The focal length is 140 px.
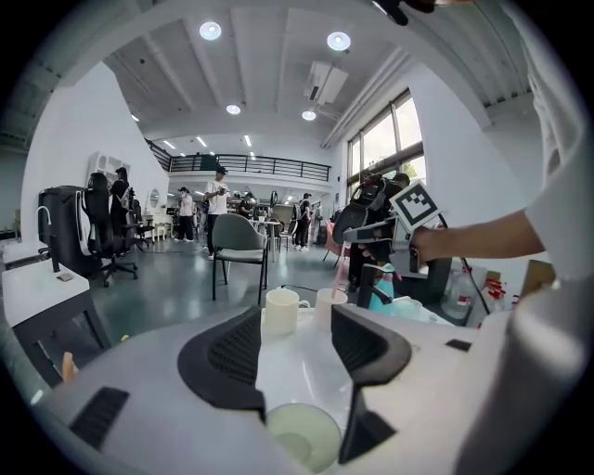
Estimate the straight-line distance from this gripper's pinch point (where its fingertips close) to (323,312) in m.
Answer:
0.274

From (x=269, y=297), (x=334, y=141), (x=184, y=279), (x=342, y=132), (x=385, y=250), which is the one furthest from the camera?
(x=334, y=141)

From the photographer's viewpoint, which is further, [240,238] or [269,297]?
[240,238]

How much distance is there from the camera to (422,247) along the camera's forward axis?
19.6cm

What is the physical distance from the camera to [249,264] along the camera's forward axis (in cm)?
225.8

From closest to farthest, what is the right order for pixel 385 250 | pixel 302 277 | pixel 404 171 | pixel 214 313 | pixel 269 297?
pixel 385 250
pixel 269 297
pixel 214 313
pixel 302 277
pixel 404 171

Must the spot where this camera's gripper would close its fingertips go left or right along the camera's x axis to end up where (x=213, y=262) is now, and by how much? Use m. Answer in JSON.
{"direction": "left", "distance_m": 0.757}

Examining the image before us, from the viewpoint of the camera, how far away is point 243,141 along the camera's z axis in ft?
18.264

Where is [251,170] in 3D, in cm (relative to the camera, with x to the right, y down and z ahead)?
(-196.9, -303.0, 576.9)

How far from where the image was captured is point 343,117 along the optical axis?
3873mm

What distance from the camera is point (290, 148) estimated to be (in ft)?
18.867

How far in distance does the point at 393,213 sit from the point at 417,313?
0.446m

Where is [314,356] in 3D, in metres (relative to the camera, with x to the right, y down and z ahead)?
(0.042, 0.263, 0.253)

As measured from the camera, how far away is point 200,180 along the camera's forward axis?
5169 millimetres

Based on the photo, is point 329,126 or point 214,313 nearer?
point 214,313

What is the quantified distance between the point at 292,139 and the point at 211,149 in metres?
3.977

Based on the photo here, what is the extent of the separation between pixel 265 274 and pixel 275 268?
76.9 cm

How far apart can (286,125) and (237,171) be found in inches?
118.89

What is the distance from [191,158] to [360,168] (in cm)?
716.2

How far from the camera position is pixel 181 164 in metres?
5.057

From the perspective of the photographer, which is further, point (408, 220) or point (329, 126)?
point (329, 126)

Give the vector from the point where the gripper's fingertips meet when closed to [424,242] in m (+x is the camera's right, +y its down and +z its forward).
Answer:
(0.217, -0.045, 0.082)

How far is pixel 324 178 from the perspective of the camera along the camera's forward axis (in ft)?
20.335

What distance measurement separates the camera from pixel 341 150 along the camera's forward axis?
16.902 ft

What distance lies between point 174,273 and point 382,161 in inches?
198.77

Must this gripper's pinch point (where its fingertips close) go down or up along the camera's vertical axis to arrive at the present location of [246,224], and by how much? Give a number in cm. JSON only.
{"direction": "up", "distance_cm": 14.8}

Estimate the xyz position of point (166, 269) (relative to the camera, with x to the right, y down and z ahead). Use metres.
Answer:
(-1.817, 0.451, 1.546)
